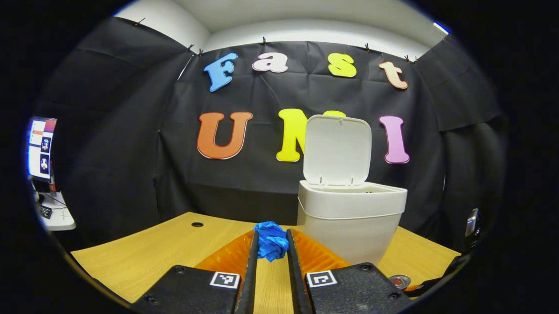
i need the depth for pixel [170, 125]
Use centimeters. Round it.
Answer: 72cm
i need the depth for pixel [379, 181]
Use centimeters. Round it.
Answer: 67cm
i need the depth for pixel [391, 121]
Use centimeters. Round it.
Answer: 69cm
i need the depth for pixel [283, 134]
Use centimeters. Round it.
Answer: 75cm
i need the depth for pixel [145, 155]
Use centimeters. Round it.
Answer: 61cm
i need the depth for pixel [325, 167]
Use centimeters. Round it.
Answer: 39cm
